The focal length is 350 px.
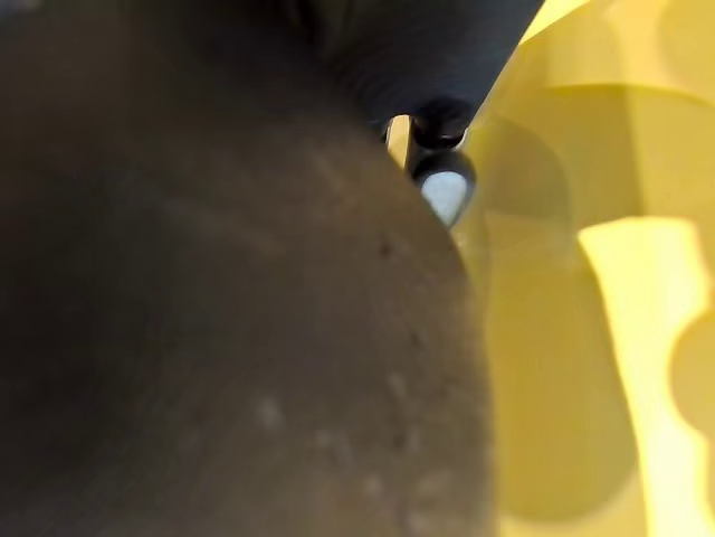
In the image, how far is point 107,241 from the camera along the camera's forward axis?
0.043 meters

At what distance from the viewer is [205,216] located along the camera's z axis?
4.8 centimetres

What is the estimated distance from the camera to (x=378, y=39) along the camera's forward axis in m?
0.062

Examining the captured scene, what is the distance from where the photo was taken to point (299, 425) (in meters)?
0.047

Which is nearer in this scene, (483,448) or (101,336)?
(101,336)

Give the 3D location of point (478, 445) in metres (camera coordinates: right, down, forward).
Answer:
(0.026, 0.031, 0.067)

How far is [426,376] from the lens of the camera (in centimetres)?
6.2

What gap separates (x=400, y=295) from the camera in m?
0.062

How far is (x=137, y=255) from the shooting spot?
1.73 inches

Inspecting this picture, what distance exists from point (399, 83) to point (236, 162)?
0.140ft

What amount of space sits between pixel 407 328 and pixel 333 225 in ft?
0.071

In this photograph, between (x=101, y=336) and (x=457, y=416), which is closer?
(x=101, y=336)

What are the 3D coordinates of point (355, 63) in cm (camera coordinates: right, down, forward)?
(0.3, -4.2, 6.6)

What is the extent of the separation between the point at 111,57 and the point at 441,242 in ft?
0.197

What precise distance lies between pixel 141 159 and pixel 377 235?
36 millimetres

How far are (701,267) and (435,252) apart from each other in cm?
10.7

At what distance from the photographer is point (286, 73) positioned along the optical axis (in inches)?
2.24

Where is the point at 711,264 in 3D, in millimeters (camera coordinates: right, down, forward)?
(119, -7, 112)

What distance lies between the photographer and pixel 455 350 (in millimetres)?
69

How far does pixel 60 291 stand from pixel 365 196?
0.045 metres
